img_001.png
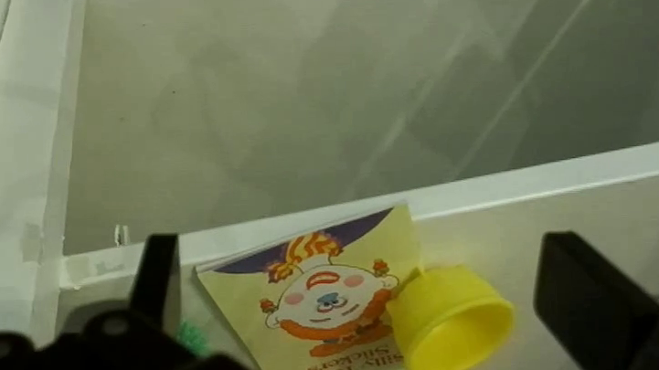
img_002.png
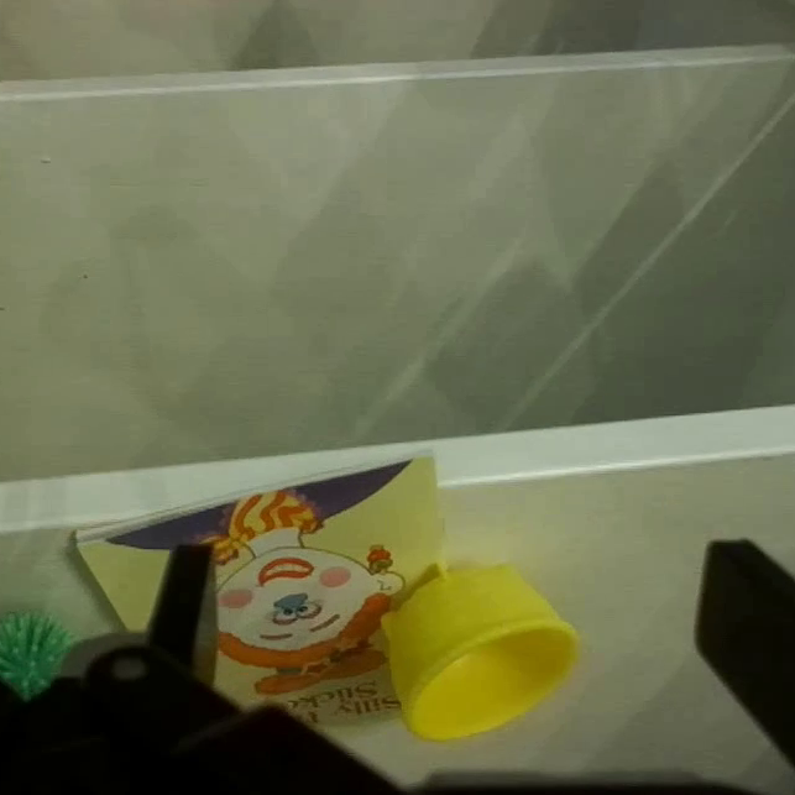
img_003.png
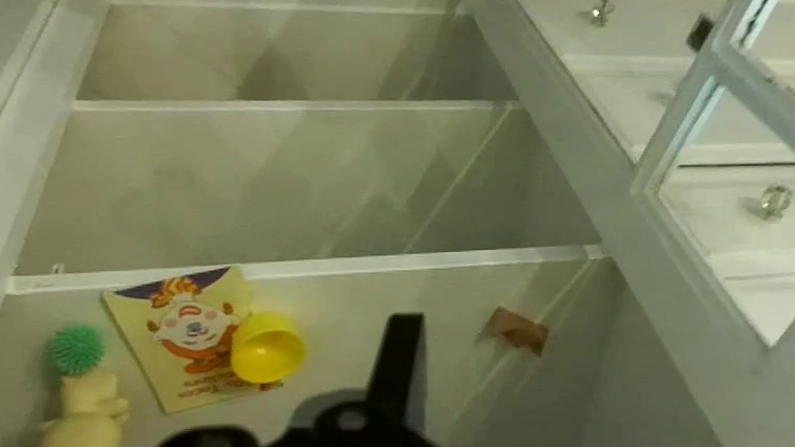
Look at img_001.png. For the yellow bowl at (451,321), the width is 5.5 cm.
